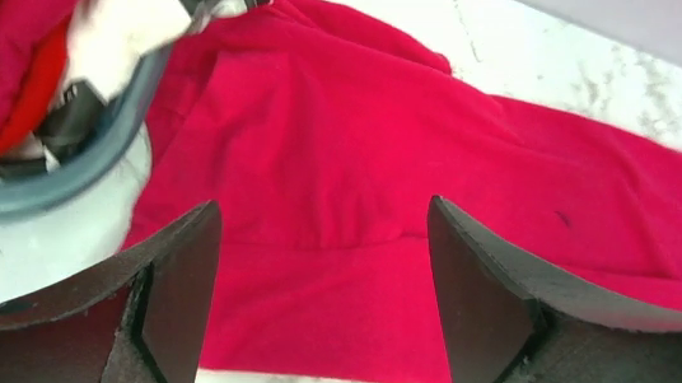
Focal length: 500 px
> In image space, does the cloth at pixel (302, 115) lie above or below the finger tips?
Above.
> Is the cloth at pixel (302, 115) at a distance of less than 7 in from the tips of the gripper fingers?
No.
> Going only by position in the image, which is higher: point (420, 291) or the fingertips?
The fingertips.
